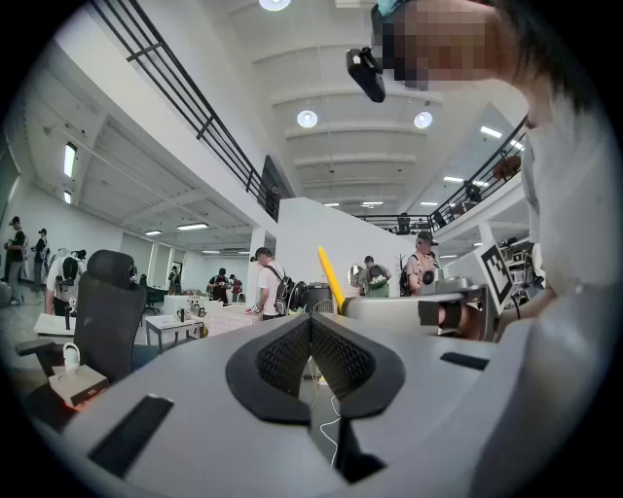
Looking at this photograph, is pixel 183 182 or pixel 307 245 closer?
pixel 183 182

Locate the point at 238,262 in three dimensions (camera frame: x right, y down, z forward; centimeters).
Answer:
(-265.9, 59.0, 514.7)

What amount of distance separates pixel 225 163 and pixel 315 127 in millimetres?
3231

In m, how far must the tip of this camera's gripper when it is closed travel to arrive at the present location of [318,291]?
2.843

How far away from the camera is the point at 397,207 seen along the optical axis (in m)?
6.707

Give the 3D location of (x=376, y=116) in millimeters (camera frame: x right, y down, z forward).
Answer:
(1951, -3868, 3283)

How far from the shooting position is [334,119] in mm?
3548

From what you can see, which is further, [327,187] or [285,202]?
[327,187]

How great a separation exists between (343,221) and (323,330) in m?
4.007

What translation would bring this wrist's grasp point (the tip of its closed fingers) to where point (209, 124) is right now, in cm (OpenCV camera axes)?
(-160.5, -200.4, 153.8)

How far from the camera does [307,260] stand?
3.756 meters

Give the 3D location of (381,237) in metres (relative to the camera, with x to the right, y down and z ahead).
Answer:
(1.868, -0.226, 3.657)

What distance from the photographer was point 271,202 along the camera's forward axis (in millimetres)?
4400

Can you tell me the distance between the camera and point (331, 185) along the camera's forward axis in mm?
6123

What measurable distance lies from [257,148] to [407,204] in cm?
693.1

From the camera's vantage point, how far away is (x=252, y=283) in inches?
111.48

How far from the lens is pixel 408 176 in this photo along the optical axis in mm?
5179

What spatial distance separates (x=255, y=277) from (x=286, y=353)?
3.074m

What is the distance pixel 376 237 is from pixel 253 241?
120.38 inches

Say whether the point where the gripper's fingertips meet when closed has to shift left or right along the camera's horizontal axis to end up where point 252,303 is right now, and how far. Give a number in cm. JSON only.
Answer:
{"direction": "left", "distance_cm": 115.3}

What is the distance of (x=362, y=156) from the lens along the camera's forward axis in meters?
4.681

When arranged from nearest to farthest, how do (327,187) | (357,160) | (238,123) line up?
(238,123) < (357,160) < (327,187)

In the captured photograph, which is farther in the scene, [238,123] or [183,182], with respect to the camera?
[238,123]

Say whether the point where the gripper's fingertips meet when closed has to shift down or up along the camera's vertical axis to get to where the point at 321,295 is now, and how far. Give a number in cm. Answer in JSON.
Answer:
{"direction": "down", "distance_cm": 91.7}

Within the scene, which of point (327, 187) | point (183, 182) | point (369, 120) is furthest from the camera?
point (327, 187)

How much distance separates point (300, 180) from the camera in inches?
232.62

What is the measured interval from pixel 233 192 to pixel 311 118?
284.2cm
